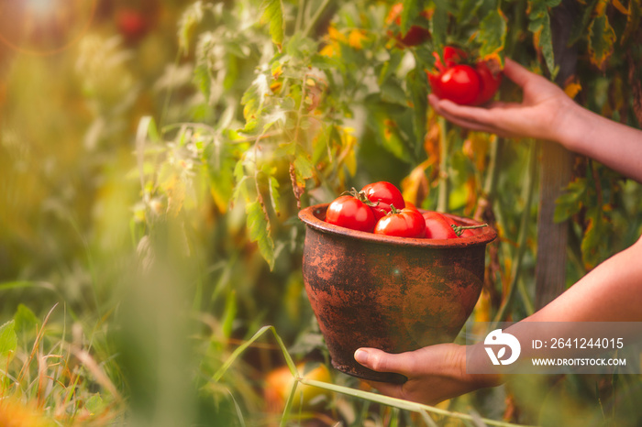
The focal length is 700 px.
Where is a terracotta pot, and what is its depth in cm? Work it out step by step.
Pixel: (389, 289)
Endpoints: (306, 289), (481, 287)
Span in the image = √((481 - 306)² + (289 - 287)²) = 175 px
Physical span ≈ 20.0 cm
Distance from the camera = focal length × physical span / span in the image = 700 × 20.0 / 175 = 80.0 cm
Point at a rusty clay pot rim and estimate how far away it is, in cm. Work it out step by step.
Pixel: (392, 240)
Endpoints: (301, 220), (492, 240)
Span in the image = √((492 - 301)² + (240 - 220)²) = 192 px
Physical span ≈ 22.0 cm
Distance from the camera = focal length × physical span / span in the image = 700 × 22.0 / 192 = 80.2 cm
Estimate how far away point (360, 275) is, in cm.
79.1
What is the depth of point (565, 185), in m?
1.078
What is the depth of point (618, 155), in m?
0.933
